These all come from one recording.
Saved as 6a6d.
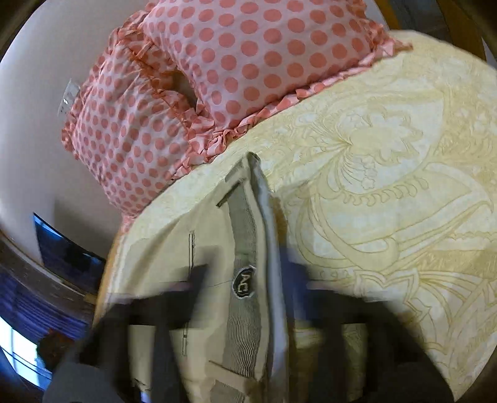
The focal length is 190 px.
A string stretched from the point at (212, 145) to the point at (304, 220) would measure 26 cm.
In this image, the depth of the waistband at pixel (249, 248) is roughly 13 cm.
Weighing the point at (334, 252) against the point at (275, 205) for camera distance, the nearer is the point at (334, 252).
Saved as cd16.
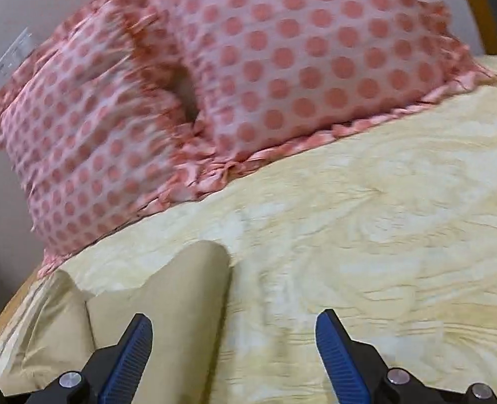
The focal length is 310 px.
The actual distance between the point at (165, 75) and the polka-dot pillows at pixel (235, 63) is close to 19 cm.
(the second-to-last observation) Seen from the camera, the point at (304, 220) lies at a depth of 16 cm.
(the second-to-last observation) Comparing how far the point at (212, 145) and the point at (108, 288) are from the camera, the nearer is the point at (212, 145).
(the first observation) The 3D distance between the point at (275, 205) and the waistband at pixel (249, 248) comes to 7 cm.
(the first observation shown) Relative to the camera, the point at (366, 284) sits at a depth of 9 cm.
